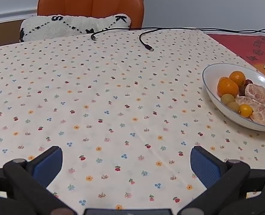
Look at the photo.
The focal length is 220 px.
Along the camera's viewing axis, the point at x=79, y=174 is 25 cm out.
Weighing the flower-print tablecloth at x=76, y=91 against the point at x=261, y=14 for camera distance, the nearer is the flower-print tablecloth at x=76, y=91.
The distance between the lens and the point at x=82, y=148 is 28 cm.
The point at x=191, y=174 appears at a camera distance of 27 cm.
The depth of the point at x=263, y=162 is 29 cm.
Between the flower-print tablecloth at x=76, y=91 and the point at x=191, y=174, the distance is 23 cm.
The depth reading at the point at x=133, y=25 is 92 cm.
